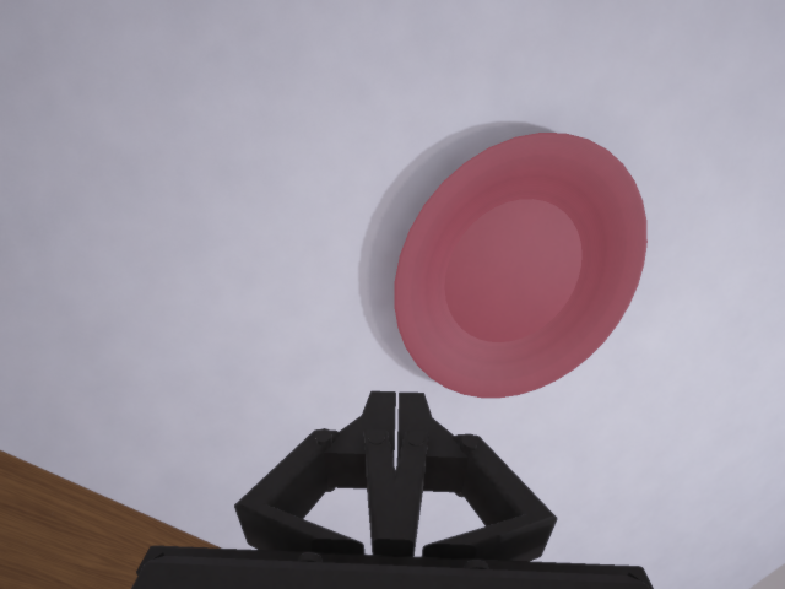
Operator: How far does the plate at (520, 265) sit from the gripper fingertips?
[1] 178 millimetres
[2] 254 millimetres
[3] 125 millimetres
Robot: 2
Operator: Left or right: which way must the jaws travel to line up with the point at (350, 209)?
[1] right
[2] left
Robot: 2
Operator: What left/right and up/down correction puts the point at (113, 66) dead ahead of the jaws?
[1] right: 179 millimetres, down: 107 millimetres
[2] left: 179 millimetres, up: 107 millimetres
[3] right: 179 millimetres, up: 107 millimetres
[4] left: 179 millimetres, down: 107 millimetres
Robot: 2
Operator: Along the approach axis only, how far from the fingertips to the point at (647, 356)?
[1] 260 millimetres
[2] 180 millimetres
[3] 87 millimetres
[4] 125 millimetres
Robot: 1
